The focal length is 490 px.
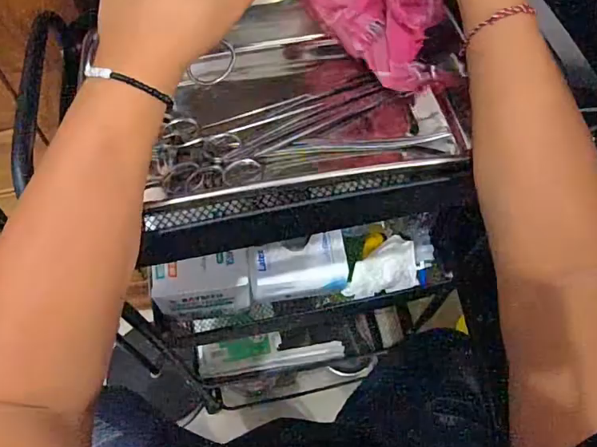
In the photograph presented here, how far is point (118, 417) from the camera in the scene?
1.821 feet

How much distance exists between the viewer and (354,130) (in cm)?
42.9

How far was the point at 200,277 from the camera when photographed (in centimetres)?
49.7

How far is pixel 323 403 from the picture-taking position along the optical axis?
1015mm

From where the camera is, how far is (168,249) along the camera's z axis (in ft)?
1.028
